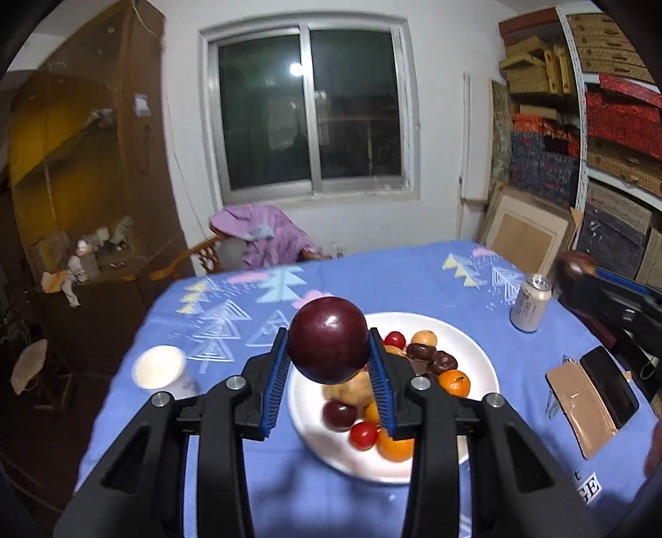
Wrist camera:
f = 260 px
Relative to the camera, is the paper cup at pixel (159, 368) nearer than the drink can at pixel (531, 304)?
yep
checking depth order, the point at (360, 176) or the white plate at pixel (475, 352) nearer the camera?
the white plate at pixel (475, 352)
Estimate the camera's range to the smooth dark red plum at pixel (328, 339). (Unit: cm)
about 10.0 cm
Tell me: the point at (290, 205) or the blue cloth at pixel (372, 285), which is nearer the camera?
the blue cloth at pixel (372, 285)
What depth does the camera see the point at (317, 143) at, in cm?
about 128.7 cm
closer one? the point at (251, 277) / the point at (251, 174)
the point at (251, 277)
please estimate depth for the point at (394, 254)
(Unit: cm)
about 61.9 cm
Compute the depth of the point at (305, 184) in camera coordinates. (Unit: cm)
about 141.7 cm
